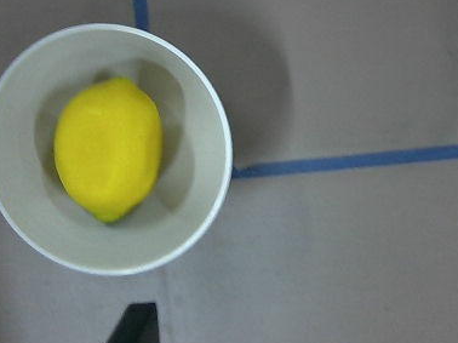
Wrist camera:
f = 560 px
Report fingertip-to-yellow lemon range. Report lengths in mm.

The straight-line distance between the gripper tips and the yellow lemon is 221 mm.

